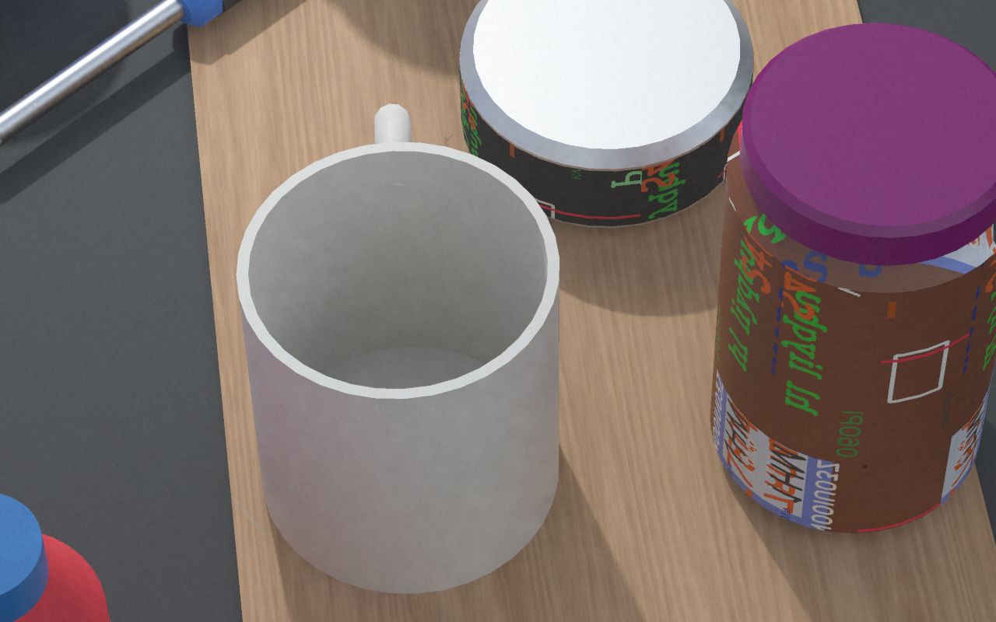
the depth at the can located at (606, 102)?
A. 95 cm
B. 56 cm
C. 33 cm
A.
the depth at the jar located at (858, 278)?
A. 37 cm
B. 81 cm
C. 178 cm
B.
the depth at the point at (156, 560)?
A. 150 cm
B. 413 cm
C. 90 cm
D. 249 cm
C.
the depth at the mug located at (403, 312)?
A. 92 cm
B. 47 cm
A.
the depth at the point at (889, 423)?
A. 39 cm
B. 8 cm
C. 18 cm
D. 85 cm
D.
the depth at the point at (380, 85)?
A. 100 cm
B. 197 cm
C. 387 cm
A.
